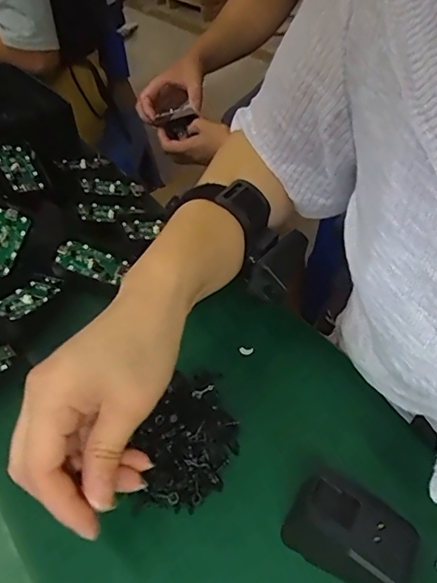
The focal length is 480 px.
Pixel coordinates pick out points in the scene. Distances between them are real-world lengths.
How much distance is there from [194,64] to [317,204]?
1.678 feet

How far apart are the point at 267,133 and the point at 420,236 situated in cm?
17.1

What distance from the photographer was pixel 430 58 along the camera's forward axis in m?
0.174

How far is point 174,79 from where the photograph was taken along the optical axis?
80.3 centimetres

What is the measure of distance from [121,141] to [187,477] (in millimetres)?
1008

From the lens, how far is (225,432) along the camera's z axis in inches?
12.73

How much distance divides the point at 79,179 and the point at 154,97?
0.354 metres

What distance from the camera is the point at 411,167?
191 millimetres

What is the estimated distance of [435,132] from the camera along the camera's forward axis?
17.5cm

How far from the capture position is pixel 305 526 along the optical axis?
260 millimetres

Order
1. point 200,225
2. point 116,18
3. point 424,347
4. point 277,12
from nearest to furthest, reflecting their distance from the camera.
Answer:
point 424,347 < point 200,225 < point 277,12 < point 116,18

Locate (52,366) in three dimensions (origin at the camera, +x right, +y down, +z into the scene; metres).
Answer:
(-0.083, 0.037, 0.243)

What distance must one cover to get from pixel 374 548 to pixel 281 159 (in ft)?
0.815

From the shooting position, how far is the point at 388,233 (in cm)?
20.8

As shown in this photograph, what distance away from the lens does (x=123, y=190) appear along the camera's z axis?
0.498m

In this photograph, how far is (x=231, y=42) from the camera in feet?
2.625

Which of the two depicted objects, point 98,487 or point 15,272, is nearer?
point 98,487

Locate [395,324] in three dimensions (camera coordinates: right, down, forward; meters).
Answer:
(0.080, 0.015, 0.215)

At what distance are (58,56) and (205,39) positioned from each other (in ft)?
0.983

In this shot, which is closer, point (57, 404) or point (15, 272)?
point (57, 404)

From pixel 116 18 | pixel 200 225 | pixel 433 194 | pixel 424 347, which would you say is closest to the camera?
pixel 433 194

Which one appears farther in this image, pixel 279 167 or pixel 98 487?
pixel 279 167

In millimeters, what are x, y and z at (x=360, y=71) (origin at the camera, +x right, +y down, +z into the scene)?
(69, -106, 226)
